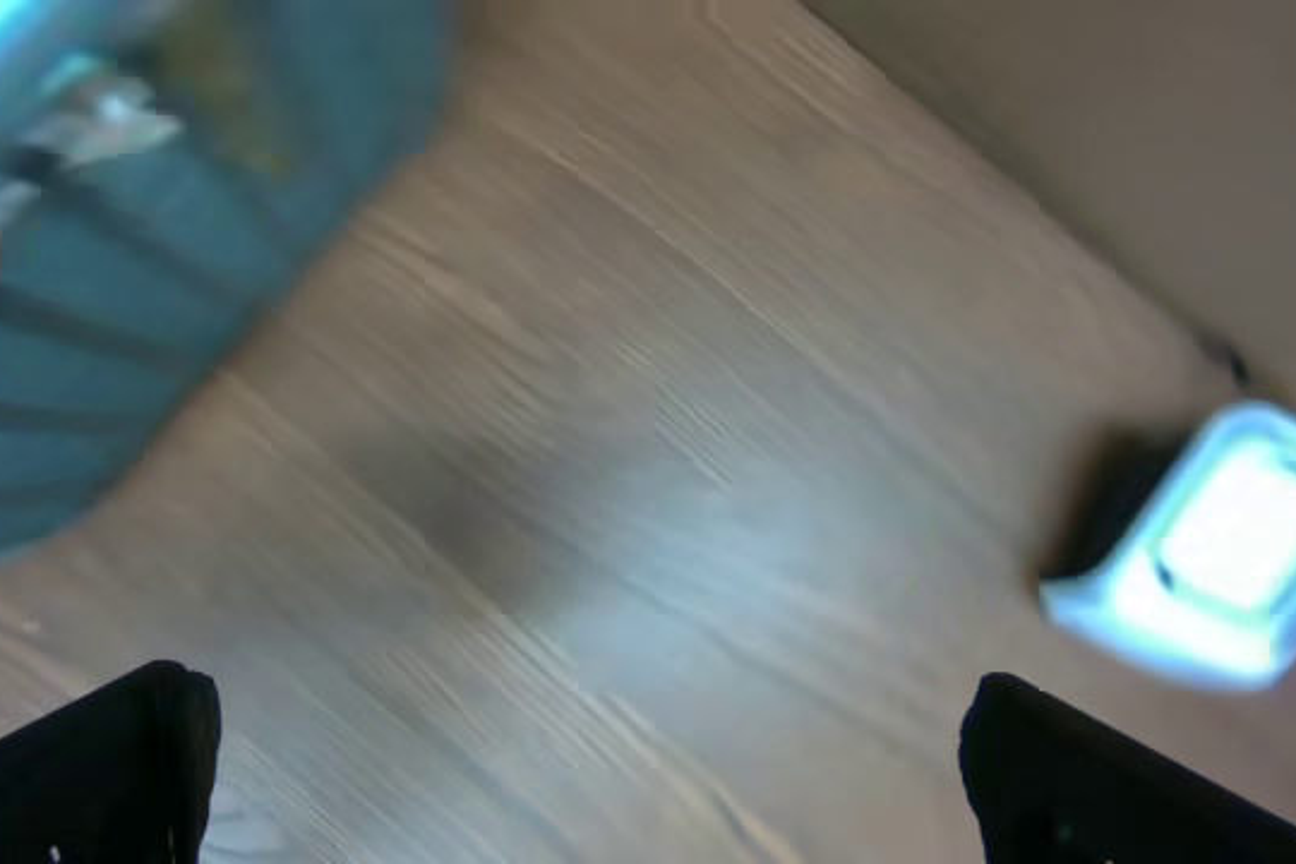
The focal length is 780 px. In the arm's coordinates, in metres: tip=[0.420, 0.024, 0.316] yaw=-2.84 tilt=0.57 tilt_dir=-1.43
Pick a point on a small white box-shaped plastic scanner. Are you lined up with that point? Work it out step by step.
Small white box-shaped plastic scanner: at (1227, 550)
Spot straight below the gripper: (514, 558)
Gap right in the image ≈ 0.337 m
Gap up in the image ≈ 0.009 m
Image right, in the arm's axes = (cos(yaw), sin(yaw)) = (cos(-2.84), sin(-2.84)) = (-0.955, -0.297)
Image up, in the arm's axes = (-sin(yaw), cos(yaw)) = (0.297, -0.955)
Move = gap right * image right + gap up * image up = 0.337 * (-0.955, -0.297) + 0.009 * (0.297, -0.955) = (-0.319, -0.109) m
Goal = tip + move = (0.420, 0.024) + (-0.319, -0.109) = (0.101, -0.085) m
Length of the move = sqrt((-0.319)^2 + (-0.109)^2) = 0.337 m
Lined up (within 0.02 m)? 0.337 >= 0.02, so no
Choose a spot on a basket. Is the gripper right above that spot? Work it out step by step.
Basket: at (54, 289)
Spot straight below the gripper: (514, 558)
Gap right in the image ≈ -0.229 m
Gap up in the image ≈ 0.130 m
Image right, in the arm's axes = (cos(yaw), sin(yaw)) = (cos(-2.84), sin(-2.84)) = (-0.955, -0.297)
Image up, in the arm's axes = (-sin(yaw), cos(yaw)) = (0.297, -0.955)
Move = gap right * image right + gap up * image up = -0.229 * (-0.955, -0.297) + 0.130 * (0.297, -0.955) = (0.257, -0.056) m
Goal = tip + move = (0.420, 0.024) + (0.257, -0.056) = (0.677, -0.032) m
Length of the move = sqrt(0.257^2 + (-0.056)^2) = 0.263 m
Lined up (within 0.02 m)? 0.263 >= 0.02, so no
